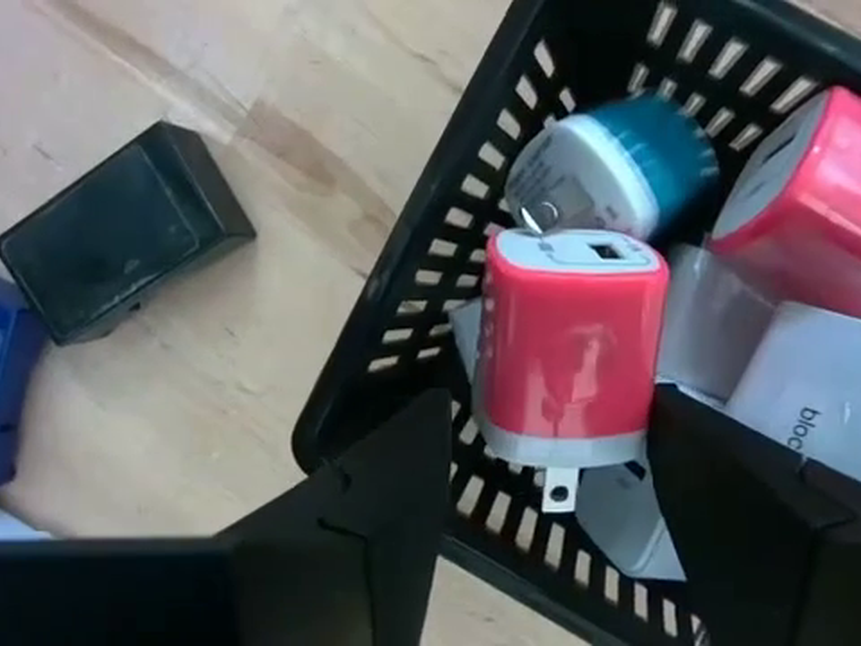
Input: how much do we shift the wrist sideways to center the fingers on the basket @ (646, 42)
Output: 1.7 cm right.
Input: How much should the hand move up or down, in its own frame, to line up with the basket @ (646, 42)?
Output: 6.7 cm up.
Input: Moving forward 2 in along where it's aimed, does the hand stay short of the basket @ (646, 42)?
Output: no
